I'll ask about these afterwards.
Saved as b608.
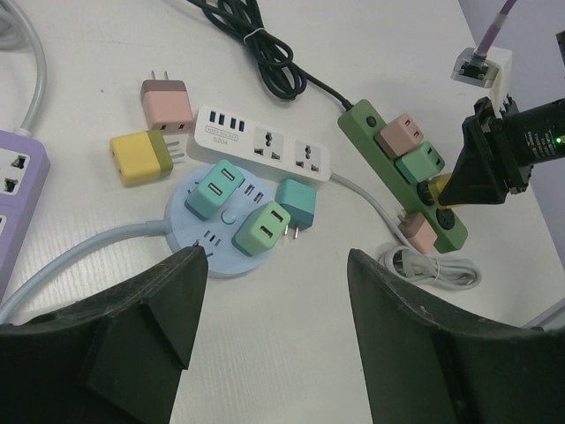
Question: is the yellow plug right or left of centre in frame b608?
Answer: Left

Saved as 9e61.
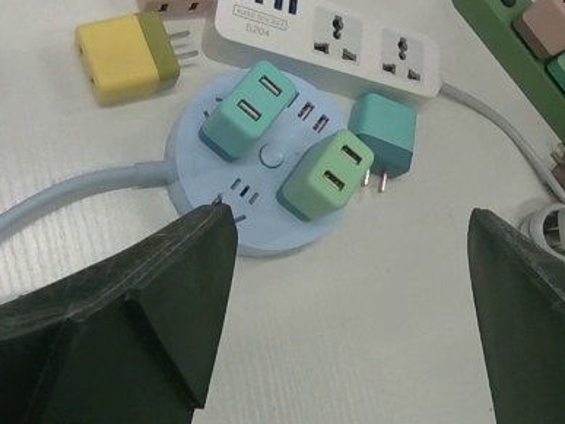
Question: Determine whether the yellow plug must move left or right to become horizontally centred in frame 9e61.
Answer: Right

